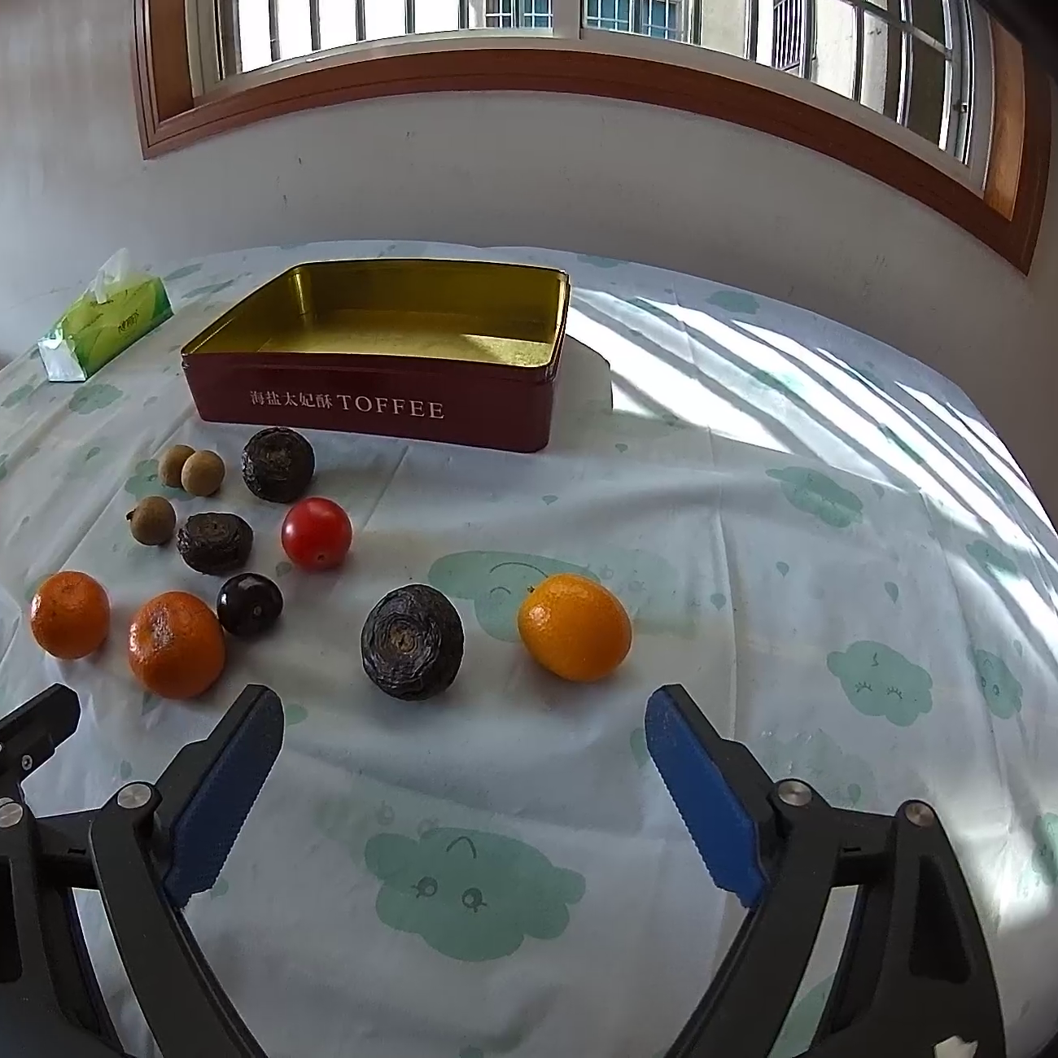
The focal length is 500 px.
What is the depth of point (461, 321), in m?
0.376
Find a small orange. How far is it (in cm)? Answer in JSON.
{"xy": [72, 608], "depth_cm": 16.5}
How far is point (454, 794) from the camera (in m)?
0.153
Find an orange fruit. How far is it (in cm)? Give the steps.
Location: (574, 626)
Endpoints: (531, 592), (619, 663)
Span in the image = √((619 − 531)² + (663 − 592)²) = 113 px
Real span ≈ 3.9 cm
Distance from the camera = focal length × real span ÷ span in the image = 500 × 3.9 ÷ 113 = 17.3 cm
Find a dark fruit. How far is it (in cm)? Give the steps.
Location: (411, 640)
Endpoints: (412, 584), (412, 700)
Span in the image = 700 − 584 = 116 px
Real span ≈ 3.9 cm
Distance from the camera = focal length × real span ÷ span in the image = 500 × 3.9 ÷ 116 = 16.8 cm
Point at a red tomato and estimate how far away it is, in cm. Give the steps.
Location: (316, 526)
Endpoints: (316, 496), (316, 570)
Span in the image = 570 − 496 = 74 px
Real span ≈ 3.1 cm
Distance from the camera = focal length × real span ÷ span in the image = 500 × 3.1 ÷ 74 = 20.9 cm
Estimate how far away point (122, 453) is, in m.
0.281
